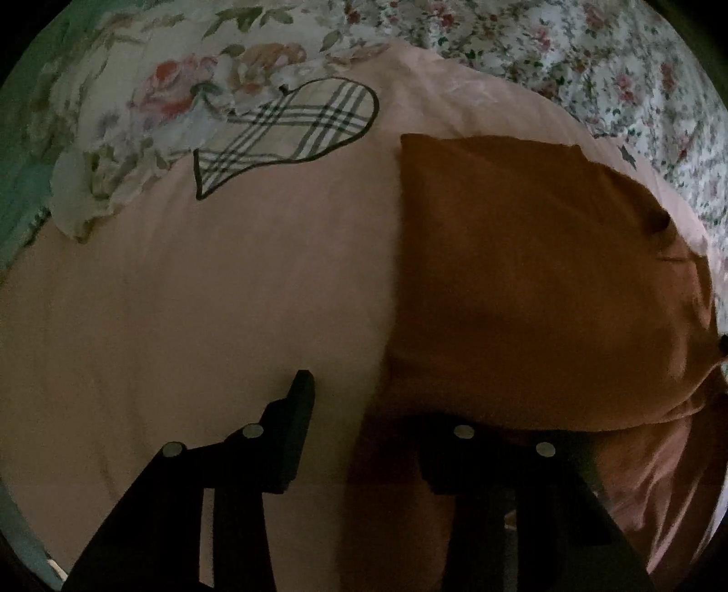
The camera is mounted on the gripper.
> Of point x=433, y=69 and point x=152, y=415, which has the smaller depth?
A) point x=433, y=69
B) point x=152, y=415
B) point x=152, y=415
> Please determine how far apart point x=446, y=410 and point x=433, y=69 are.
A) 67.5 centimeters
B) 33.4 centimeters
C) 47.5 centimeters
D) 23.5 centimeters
B) 33.4 centimeters
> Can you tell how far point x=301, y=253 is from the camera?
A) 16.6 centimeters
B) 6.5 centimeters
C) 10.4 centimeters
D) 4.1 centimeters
A) 16.6 centimeters
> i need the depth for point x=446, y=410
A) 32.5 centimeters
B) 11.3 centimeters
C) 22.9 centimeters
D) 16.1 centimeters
B) 11.3 centimeters
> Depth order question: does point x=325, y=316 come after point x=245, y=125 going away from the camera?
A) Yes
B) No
B) No
